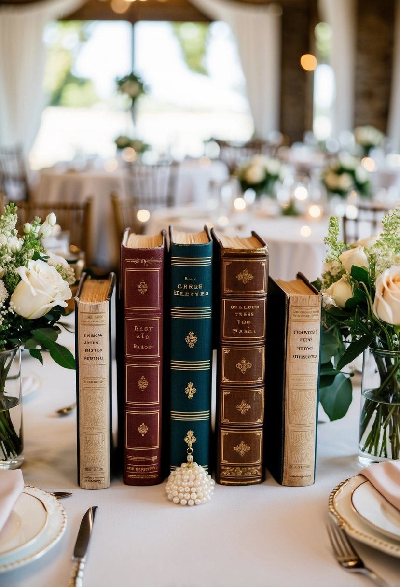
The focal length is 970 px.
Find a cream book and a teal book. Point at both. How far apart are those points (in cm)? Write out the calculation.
Cream book: at (94, 380), depth ≈ 90.4 cm
Teal book: at (190, 344), depth ≈ 92.0 cm
Gap in the image plane ≈ 9.5 cm
Depth gap = 92.0 - 90.4 = 1.6 cm
Straight-line distance = sqrt(gap in the image plane^2 + depth gap^2) = sqrt(9.5^2 + 1.6^2) = 9.6 cm
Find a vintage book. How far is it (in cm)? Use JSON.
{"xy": [143, 355], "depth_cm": 91.6}
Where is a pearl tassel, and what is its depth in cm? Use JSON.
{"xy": [189, 481], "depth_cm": 90.8}
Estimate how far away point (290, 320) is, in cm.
91.3
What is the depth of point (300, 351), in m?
0.915
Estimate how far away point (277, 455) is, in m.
0.947
